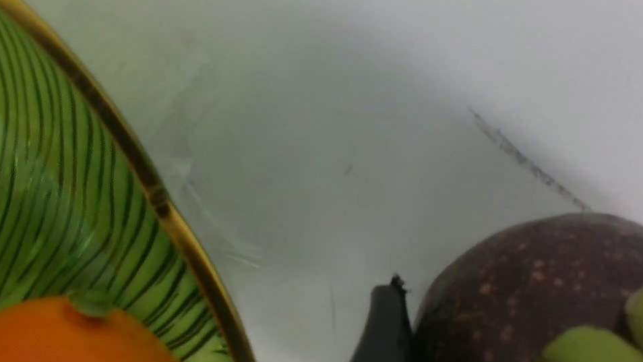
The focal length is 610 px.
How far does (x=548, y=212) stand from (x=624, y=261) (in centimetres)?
5.9

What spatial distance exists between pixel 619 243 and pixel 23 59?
114 millimetres

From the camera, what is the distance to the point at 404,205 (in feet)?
0.484

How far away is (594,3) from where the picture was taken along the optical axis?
0.141 m

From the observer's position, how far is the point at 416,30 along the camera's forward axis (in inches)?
5.73

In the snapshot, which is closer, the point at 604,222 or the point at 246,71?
the point at 604,222

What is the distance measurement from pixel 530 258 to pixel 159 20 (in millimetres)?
106

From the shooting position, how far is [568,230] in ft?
0.312

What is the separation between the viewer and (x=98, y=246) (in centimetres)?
13.9

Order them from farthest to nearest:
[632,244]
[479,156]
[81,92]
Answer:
[479,156] > [81,92] > [632,244]

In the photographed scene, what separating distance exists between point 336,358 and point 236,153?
56 millimetres

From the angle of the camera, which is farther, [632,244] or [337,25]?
[337,25]

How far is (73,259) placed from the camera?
144mm

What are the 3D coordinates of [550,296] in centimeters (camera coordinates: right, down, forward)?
(3.2, 1.6, 8.4)

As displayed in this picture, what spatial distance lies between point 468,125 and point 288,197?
4.7cm

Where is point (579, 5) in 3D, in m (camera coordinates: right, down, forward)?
(0.060, -0.041, 0.141)

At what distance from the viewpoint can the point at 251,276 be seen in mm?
152

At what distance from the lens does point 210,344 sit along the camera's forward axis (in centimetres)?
12.8

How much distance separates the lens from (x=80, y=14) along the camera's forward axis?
153 mm

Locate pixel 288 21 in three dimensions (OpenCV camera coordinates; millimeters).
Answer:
(-8, -39, 148)

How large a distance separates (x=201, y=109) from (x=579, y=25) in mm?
92

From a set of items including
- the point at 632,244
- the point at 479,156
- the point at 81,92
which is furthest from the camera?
the point at 479,156
